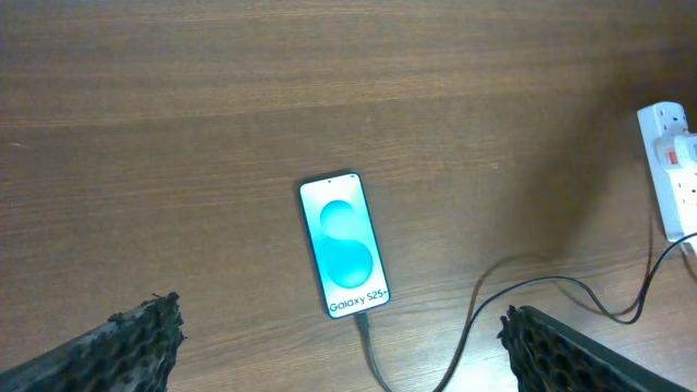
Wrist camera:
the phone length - 15.7 cm
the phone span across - 7.5 cm
